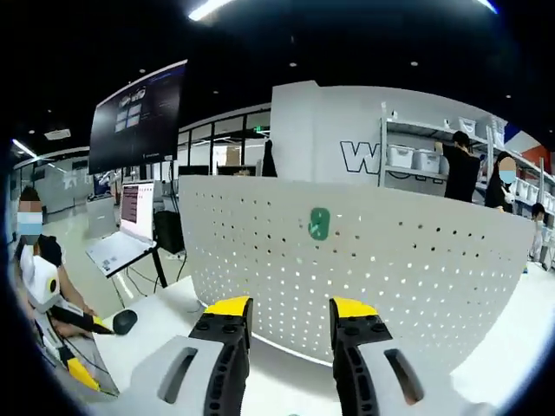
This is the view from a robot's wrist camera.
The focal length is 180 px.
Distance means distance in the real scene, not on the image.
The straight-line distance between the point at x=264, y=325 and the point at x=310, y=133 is 2.643 m.
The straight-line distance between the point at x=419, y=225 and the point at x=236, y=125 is 4.460 m.
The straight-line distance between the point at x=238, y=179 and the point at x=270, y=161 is 2.518 m.
